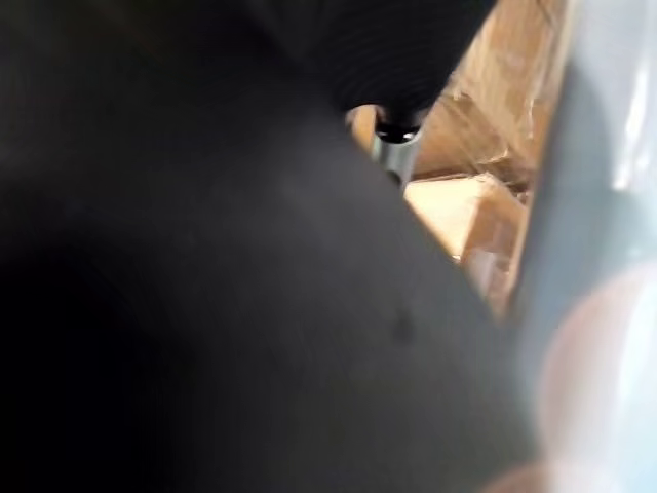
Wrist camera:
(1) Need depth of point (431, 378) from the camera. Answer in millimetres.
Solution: The depth is 64 millimetres.
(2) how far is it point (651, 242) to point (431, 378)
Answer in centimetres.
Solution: ~11.3 centimetres
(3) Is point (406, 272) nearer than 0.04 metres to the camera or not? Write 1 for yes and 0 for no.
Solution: 0
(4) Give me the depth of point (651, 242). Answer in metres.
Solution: The camera is 0.114 metres from point (651, 242).
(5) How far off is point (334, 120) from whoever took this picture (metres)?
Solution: It's 0.070 metres away.
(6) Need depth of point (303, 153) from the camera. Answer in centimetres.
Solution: Close to 6.4 centimetres.
